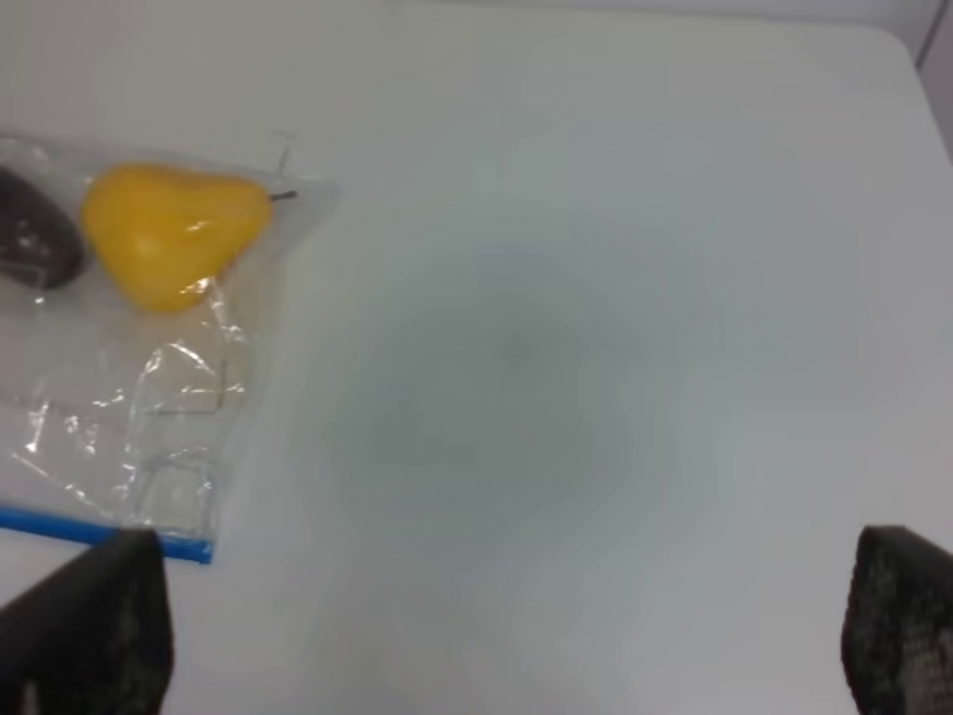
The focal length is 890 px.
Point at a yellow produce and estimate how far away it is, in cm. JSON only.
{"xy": [164, 227], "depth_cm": 46.6}
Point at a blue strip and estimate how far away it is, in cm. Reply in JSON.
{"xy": [189, 550], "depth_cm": 41.0}
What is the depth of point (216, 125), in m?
0.595
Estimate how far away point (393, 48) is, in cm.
65.5
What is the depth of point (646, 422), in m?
0.449
